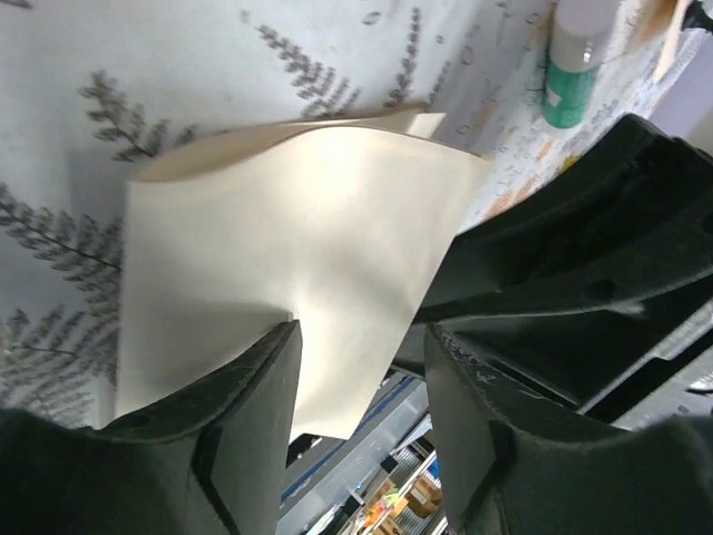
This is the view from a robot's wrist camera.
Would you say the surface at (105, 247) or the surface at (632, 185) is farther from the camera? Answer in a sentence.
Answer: That's the surface at (632, 185).
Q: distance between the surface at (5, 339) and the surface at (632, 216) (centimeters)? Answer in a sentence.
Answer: They're about 17.3 centimetres apart.
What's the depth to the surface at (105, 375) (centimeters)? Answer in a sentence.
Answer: I'd say 10.5 centimetres.
